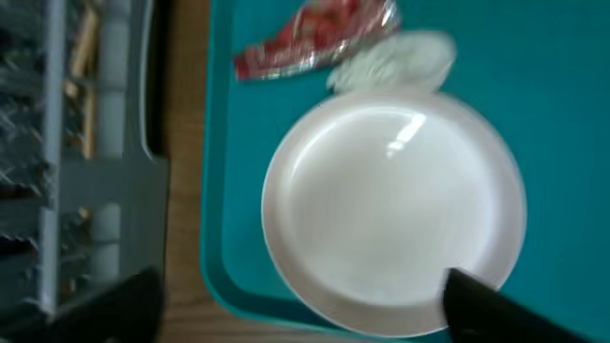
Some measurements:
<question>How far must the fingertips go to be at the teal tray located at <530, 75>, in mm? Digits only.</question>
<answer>239</answer>
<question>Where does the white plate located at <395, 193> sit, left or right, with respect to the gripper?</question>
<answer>right</answer>
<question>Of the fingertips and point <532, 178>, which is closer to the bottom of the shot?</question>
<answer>the fingertips</answer>
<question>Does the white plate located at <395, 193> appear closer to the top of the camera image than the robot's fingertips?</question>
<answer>yes</answer>
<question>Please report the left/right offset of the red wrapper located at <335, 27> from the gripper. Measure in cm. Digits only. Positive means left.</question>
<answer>-2.4</answer>
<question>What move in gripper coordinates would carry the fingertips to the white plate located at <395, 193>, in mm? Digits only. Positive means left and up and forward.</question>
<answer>(-70, -44, 138)</answer>
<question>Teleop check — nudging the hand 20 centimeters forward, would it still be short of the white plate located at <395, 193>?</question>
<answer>no</answer>
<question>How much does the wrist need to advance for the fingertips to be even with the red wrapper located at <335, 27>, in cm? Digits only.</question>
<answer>18.1</answer>
